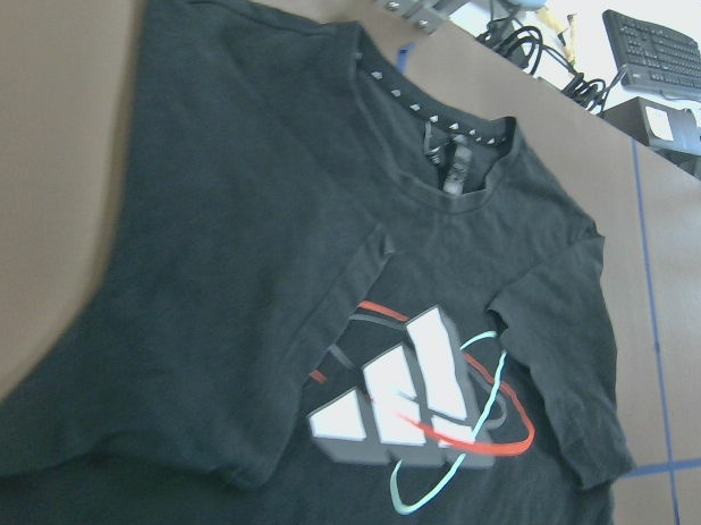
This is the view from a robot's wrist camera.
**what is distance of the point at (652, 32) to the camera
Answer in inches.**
Around 40.5 inches.

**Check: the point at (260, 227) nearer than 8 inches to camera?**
No

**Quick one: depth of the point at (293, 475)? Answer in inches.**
Roughly 11.6 inches from the viewpoint.

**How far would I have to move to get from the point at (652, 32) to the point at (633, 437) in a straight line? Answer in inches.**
My estimate is 33.8 inches.

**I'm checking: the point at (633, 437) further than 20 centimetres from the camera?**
Yes

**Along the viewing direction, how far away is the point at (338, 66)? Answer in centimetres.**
37.1 centimetres or so.

